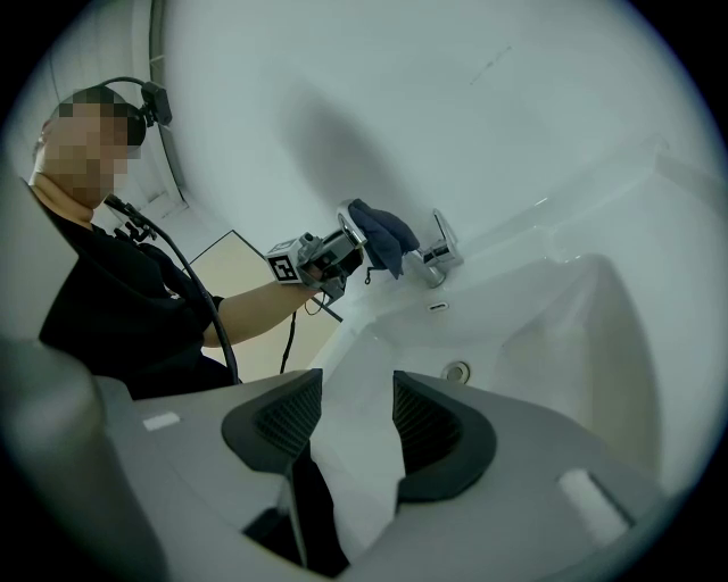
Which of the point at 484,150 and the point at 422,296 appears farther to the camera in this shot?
the point at 422,296

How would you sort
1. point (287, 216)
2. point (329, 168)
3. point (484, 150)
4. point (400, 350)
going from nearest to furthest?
1. point (484, 150)
2. point (329, 168)
3. point (400, 350)
4. point (287, 216)

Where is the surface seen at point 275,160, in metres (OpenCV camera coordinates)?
(-0.276, -0.414, 0.446)

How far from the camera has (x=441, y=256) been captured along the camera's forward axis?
0.324 m

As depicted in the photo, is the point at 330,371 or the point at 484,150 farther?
the point at 330,371

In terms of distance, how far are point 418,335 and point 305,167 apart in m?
0.565

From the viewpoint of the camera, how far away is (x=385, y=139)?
0.272 metres

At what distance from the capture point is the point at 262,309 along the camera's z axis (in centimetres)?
32.3

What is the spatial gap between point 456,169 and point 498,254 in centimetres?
16.9

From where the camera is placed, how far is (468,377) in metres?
0.295

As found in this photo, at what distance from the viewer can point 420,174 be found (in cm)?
28.9

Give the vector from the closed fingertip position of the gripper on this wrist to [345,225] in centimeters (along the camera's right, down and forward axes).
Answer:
(-1.7, -15.0, 14.7)

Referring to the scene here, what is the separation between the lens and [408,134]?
0.245 metres

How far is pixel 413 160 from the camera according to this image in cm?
27.8

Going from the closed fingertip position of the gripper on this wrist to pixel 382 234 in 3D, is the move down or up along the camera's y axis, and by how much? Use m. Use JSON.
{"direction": "up", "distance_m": 0.137}

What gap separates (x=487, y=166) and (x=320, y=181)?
0.404 m

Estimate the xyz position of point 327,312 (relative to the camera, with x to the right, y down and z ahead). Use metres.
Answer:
(-0.219, 0.150, 1.083)

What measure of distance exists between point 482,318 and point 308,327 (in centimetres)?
93.3

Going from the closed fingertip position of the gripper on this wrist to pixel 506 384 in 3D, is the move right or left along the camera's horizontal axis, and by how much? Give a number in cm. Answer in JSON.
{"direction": "right", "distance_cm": 26.1}

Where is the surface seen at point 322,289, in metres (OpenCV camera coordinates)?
(-0.077, 0.001, 0.338)

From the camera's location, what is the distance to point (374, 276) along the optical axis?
0.608 m

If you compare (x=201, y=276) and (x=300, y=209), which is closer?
(x=300, y=209)

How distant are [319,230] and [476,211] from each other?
48.8cm

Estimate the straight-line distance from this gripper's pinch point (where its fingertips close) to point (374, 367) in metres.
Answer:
0.445

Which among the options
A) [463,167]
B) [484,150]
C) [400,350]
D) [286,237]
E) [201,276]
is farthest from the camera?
[201,276]

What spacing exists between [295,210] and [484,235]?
0.594 metres

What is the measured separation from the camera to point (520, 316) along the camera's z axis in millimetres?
233
